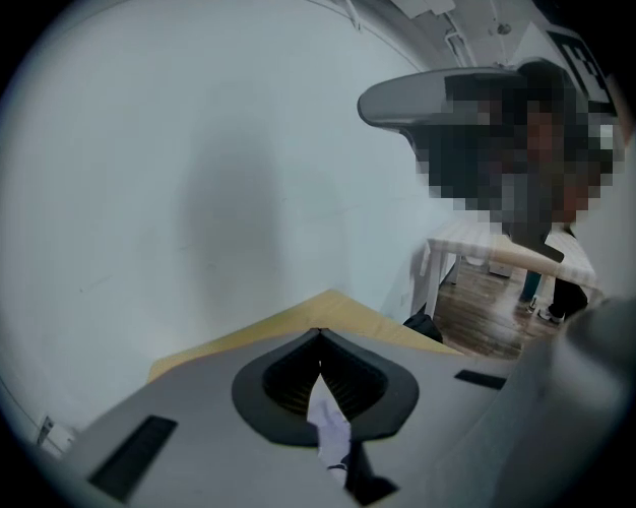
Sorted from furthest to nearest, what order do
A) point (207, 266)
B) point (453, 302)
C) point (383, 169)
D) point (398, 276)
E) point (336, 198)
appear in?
point (453, 302)
point (398, 276)
point (383, 169)
point (336, 198)
point (207, 266)

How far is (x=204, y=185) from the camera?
0.921 feet

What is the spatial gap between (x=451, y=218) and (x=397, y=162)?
3.768 ft

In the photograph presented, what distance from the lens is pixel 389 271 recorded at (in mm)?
721

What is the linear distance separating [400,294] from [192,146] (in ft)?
3.600

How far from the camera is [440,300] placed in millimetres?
1247

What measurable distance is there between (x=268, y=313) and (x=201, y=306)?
185 mm

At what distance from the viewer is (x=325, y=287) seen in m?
0.519

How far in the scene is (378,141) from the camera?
1.745 ft

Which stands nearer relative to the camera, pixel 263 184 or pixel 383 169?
pixel 263 184

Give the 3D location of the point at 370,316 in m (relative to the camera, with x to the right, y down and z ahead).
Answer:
(0.134, 0.161, 0.368)

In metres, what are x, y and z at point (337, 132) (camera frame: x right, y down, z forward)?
(0.067, -0.404, 0.429)

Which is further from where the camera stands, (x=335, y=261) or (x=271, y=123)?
(x=335, y=261)

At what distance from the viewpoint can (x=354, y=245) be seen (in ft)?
1.815

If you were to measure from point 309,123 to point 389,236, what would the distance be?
0.551 meters

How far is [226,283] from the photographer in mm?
348

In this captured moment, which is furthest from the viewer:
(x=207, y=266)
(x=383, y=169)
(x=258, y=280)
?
(x=383, y=169)

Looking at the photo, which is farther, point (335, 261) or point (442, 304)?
point (442, 304)

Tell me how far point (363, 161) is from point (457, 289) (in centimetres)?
172.6

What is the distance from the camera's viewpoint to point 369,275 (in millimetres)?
637

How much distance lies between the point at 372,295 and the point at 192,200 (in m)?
0.736

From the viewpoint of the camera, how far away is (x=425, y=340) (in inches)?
10.18

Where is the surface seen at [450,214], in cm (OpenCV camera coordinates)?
(129.1, -37.8, 120.2)
